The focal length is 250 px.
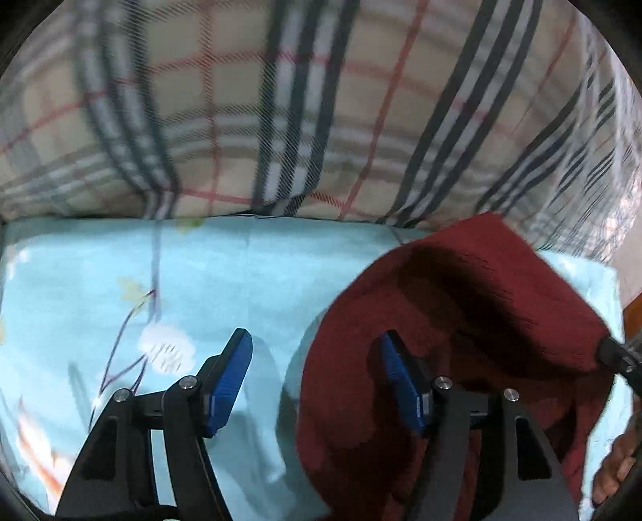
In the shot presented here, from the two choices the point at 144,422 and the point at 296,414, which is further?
the point at 296,414

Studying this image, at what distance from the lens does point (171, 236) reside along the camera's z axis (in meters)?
0.111

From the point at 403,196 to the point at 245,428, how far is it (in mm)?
139

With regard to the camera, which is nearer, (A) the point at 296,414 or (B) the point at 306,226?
(A) the point at 296,414

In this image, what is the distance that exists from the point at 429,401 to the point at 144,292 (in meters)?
0.126

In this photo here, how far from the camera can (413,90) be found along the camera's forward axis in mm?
67

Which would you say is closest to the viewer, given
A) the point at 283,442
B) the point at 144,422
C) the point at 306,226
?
the point at 144,422

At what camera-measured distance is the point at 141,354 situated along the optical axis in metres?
0.089

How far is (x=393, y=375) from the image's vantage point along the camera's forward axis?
0.305 ft

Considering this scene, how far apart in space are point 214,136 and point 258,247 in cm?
5.8

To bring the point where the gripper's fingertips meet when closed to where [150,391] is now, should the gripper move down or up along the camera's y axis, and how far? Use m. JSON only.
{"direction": "down", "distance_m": 0.021}

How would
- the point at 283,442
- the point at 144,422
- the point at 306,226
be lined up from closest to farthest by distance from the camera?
the point at 144,422
the point at 283,442
the point at 306,226

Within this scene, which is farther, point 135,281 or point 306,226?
point 306,226

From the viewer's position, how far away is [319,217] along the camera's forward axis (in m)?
0.133

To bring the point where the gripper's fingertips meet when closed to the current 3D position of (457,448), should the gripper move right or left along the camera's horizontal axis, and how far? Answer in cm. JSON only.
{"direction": "right", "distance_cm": 3.7}

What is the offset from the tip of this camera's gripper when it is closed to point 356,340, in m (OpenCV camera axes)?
(0.019, -0.002, -0.019)

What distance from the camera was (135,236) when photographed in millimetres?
105

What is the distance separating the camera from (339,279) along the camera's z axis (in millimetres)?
126

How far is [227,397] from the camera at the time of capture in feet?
0.249

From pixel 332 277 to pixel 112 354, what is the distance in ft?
0.387

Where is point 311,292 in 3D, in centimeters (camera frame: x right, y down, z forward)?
(-0.3, 1.0, 11.9)

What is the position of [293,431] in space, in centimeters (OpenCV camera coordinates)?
(-1.1, 7.6, 10.0)

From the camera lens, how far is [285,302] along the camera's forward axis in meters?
0.113

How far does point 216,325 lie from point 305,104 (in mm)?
96

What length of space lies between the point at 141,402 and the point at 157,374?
31 mm

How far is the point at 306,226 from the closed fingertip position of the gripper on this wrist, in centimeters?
5.8

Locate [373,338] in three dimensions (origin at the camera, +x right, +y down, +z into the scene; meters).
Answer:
(0.027, 0.032, 0.113)
